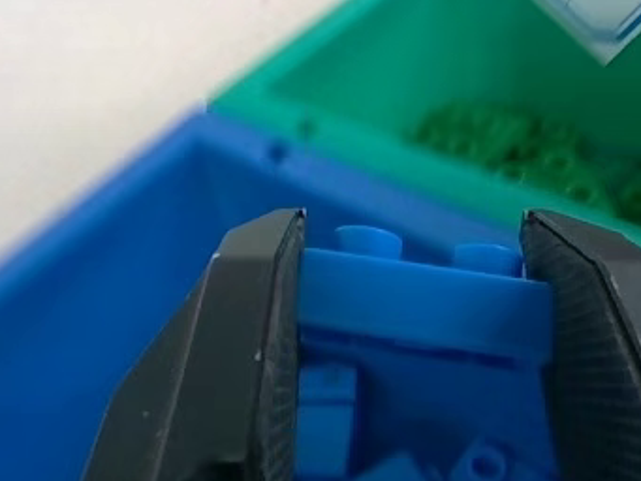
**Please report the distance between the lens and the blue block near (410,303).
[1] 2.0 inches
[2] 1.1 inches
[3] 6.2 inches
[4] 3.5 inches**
[4] 3.5 inches

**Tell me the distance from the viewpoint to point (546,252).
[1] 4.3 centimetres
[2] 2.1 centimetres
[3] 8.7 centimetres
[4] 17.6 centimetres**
[3] 8.7 centimetres

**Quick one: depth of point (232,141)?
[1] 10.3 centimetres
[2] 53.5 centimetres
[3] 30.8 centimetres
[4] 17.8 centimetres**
[4] 17.8 centimetres

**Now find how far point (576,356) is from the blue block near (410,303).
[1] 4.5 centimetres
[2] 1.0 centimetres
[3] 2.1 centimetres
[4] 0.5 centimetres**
[3] 2.1 centimetres

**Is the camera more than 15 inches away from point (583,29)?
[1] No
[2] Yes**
[1] No

